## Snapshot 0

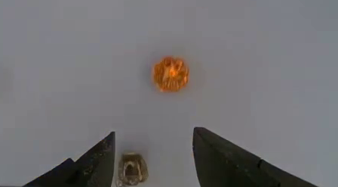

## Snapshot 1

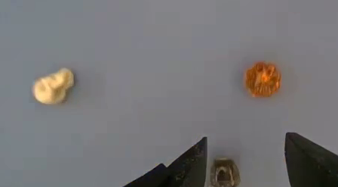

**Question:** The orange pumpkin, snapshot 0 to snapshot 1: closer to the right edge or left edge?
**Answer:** Right edge

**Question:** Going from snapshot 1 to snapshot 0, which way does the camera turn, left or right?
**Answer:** Right

